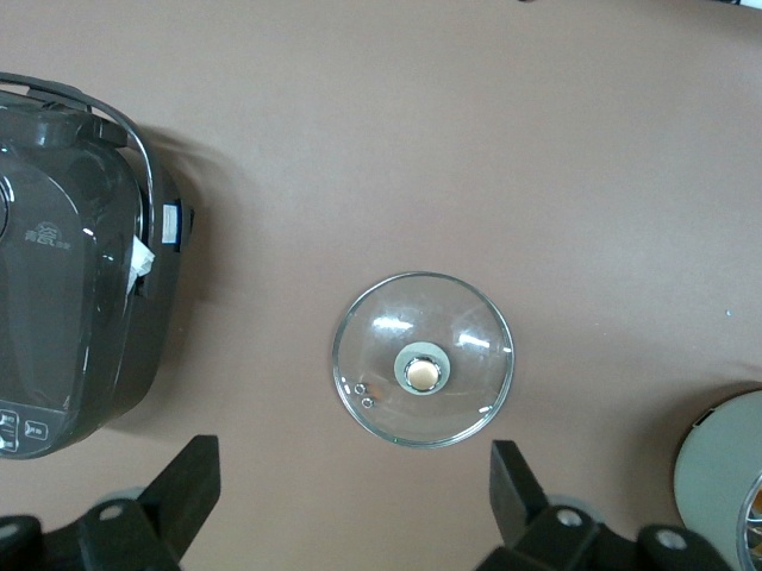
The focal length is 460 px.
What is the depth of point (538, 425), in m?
0.625
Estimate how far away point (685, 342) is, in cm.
60.4
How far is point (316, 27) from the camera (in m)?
0.583
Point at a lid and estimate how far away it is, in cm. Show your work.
Pixel: (423, 375)
Opposite edges: (333, 359), (513, 359)
Size in pixels = 513 - 333 = 180 px
Actual size: about 24.1 cm
Distance from the camera = focal length * actual size / size in pixels = 460 * 24.1 / 180 = 61.6 cm
